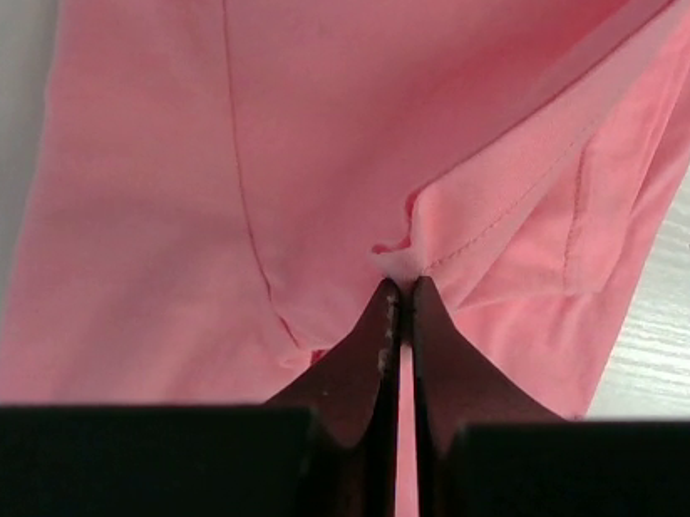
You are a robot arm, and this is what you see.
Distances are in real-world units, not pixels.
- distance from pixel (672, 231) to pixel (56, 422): 9.6 in.
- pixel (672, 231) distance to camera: 9.3 in.
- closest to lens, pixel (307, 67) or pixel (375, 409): Pixel (375, 409).
